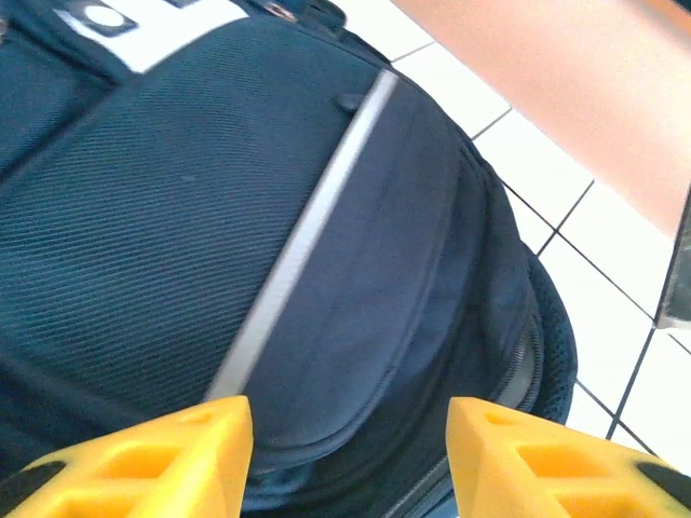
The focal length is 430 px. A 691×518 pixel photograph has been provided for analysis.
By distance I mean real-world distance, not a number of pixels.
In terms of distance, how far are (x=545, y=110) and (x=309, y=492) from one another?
441 mm

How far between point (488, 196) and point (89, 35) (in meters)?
0.222

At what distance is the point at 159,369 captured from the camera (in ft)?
0.472

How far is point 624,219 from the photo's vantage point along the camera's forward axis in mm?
371

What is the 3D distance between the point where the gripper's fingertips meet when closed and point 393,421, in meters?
0.089

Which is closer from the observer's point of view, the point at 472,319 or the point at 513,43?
the point at 472,319

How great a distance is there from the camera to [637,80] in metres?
0.391

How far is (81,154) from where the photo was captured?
0.157m

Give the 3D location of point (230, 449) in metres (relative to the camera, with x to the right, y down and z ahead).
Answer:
(-0.022, 0.036, 0.081)

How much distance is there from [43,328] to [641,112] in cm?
49.0

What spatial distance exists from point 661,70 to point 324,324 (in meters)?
0.408

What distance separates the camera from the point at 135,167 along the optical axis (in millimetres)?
162

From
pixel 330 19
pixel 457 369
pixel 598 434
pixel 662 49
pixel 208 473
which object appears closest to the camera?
pixel 208 473

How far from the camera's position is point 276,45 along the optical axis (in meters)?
0.241

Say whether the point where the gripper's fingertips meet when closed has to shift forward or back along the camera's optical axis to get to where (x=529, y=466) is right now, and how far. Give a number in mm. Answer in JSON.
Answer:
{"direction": "back", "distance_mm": 29}

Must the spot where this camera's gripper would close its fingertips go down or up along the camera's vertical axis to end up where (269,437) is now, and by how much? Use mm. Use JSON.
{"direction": "down", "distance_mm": 27}

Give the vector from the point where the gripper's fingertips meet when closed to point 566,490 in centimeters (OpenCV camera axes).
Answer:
(2.9, -0.3, -3.6)

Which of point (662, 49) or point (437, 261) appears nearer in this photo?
point (437, 261)

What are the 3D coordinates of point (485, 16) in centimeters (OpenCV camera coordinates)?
(14.8, -25.6, 44.2)

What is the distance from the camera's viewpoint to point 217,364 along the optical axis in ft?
0.491

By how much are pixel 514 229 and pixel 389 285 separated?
91 mm

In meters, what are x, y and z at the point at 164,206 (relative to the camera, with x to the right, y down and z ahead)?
(-0.067, -0.021, 0.160)

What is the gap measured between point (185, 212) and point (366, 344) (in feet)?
0.287

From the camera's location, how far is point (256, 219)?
0.177 m

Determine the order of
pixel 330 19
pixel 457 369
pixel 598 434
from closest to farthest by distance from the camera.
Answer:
pixel 457 369 → pixel 598 434 → pixel 330 19

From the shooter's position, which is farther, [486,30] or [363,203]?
[486,30]

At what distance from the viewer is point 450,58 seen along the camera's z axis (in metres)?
0.407
